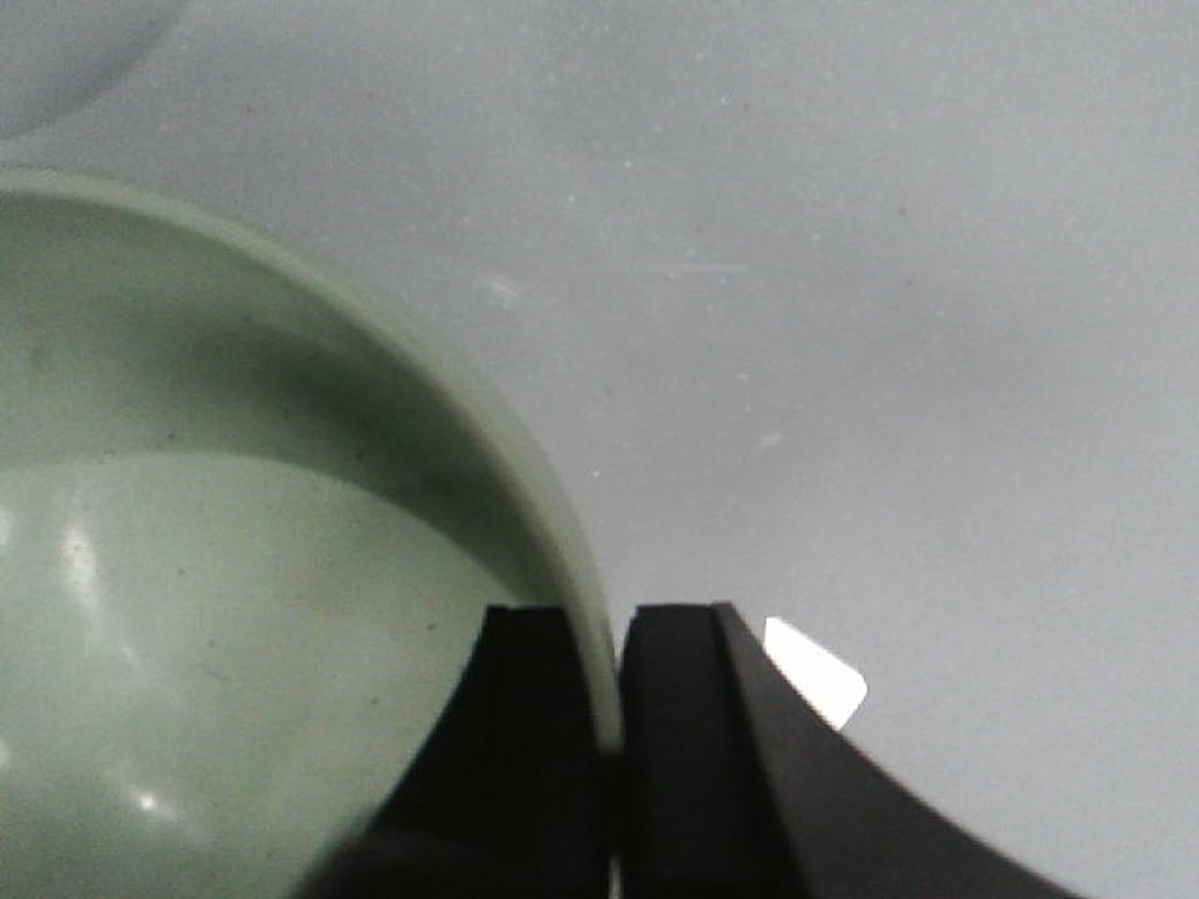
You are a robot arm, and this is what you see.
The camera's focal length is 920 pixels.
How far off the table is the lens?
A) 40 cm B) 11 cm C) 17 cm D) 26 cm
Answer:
C
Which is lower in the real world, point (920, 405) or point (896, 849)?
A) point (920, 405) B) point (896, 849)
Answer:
A
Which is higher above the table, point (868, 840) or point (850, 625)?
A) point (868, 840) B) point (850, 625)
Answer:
A
